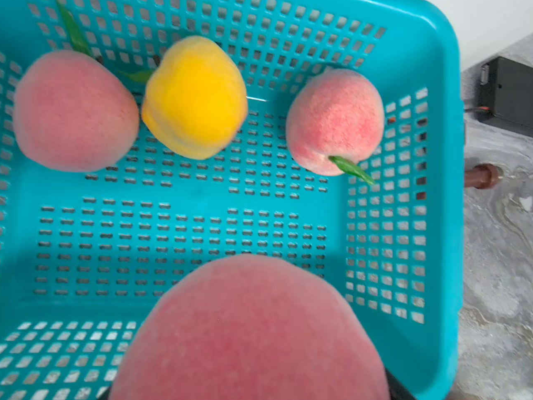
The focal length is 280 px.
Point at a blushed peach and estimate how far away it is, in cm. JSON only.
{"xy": [336, 121], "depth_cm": 20.2}
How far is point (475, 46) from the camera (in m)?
0.264
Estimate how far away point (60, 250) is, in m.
0.226
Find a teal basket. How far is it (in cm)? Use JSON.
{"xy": [446, 228], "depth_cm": 19.1}
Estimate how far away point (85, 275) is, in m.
0.229
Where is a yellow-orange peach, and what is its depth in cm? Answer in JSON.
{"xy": [196, 97], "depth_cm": 18.0}
